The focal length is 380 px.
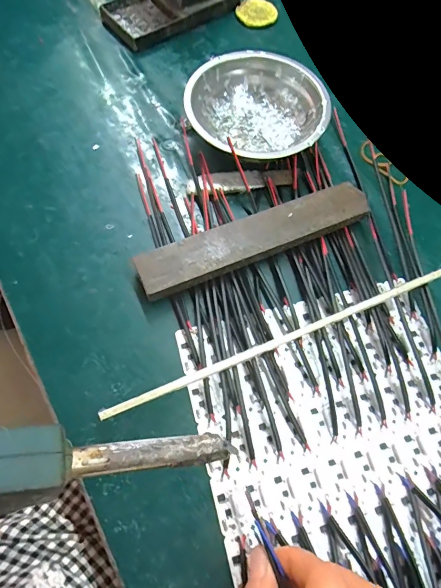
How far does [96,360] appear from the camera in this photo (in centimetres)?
28.2

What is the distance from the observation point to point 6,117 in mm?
366

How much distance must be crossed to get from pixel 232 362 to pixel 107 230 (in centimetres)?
15.5

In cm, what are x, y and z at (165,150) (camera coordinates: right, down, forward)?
(-5.2, -13.6, 36.2)

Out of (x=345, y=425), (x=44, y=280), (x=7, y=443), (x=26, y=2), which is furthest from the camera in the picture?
(x=26, y=2)

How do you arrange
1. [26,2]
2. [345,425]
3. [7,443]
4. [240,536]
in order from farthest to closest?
1. [26,2]
2. [345,425]
3. [240,536]
4. [7,443]

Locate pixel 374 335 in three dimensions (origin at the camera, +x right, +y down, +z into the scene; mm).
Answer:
(121, 33, 300)

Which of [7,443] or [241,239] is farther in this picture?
[241,239]

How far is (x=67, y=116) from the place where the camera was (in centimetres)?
37.1

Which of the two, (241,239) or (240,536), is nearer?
(240,536)

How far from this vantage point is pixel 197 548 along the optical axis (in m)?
0.239

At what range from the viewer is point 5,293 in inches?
11.69

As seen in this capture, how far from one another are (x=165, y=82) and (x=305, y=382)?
331 mm

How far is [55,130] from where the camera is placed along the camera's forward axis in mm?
363

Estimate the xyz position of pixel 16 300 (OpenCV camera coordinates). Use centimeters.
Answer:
(-15.7, 0.5, 29.3)

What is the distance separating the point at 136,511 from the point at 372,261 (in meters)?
0.262

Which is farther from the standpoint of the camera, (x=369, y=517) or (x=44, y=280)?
(x=44, y=280)

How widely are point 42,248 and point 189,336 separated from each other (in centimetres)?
14.2

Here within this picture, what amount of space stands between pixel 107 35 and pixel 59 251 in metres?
0.269

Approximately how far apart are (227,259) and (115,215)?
0.111 metres

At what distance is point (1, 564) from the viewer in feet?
0.962

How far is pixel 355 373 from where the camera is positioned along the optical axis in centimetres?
29.0

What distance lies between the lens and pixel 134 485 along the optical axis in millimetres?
252
